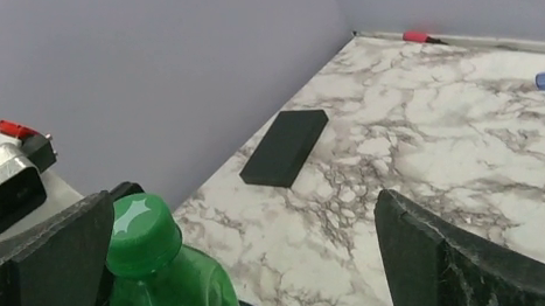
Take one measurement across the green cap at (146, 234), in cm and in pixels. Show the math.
Physical size ≈ 3.2 cm
Opposite edges: (140, 276), (152, 195)
Apparent size = sqrt((152 - 140)^2 + (276 - 195)^2) = 82 px
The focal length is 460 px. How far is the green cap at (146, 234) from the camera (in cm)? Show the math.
Depth = focal length * physical size / apparent size = 460 * 3.2 / 82 = 18.0 cm
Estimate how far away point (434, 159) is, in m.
0.629
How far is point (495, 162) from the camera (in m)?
0.575
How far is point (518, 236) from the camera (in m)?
0.492
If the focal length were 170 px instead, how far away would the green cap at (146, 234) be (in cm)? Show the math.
Depth = focal length * physical size / apparent size = 170 * 3.2 / 82 = 6.6 cm
